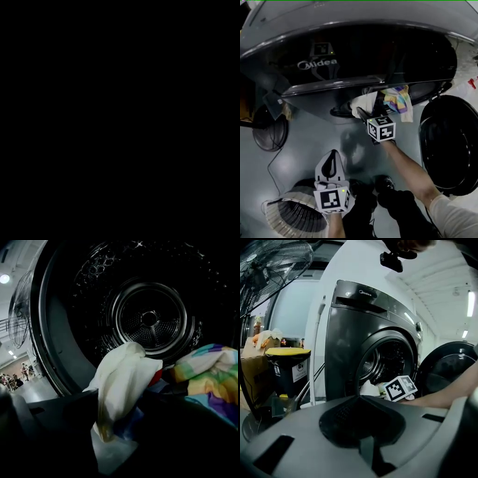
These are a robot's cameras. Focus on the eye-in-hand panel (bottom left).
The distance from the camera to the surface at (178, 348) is 0.378 m.
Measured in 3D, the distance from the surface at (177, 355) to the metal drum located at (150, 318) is 0.306 m.
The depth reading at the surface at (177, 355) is 0.389 m.
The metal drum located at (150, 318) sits 0.398 m from the camera.
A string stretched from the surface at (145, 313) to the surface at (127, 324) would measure 0.139 m.
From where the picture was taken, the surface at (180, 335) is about 0.350 m away.
